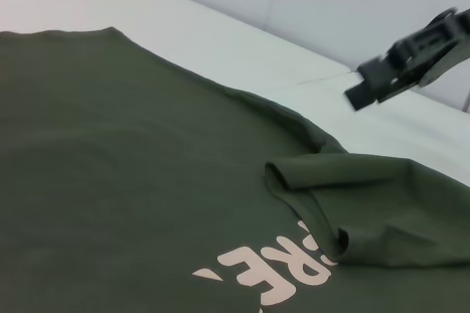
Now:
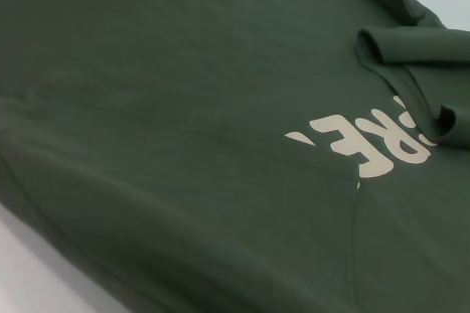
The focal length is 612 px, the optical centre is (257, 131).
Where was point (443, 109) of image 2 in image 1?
[340, 230]
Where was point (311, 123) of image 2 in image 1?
[219, 258]
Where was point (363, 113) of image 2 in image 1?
[269, 241]
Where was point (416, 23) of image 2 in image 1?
[319, 149]
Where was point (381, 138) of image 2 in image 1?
[285, 264]
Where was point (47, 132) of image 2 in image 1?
out of view
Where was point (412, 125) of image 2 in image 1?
[314, 247]
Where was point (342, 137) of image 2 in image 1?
[248, 268]
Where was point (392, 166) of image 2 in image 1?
[294, 290]
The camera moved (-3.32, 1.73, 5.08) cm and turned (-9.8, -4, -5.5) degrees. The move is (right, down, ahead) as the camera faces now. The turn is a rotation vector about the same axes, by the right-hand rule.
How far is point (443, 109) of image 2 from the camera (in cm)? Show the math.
Same point in image 1: (340, 230)
Lens distortion: small
Without the rotation = (340, 230) rotated by (9.8, 4, 5.5) degrees = (378, 135)
Parallax in x = 378 - 443 = -65 px
Pixels from centre = 378 - 257 = 121 px
Depth = (focal length * move right - pixels from centre * move ahead) / parallax = (612 * (-3.32) - 121 * 5.08) / (-65) = (-2031.84 - 614.68) / (-65) = -2646.52 / (-65) = 40.7 cm
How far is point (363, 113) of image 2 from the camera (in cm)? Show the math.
Same point in image 1: (269, 241)
Lens distortion: small
Without the rotation = (269, 241) rotated by (9.8, 4, 5.5) degrees = (306, 138)
Parallax in x = 306 - 363 = -57 px
Pixels from centre = 306 - 257 = 49 px
Depth = (focal length * move right - pixels from centre * move ahead) / parallax = (612 * (-3.32) - 49 * 5.08) / (-57) = (-2031.84 - 248.92) / (-57) = -2280.76 / (-57) = 40.0 cm
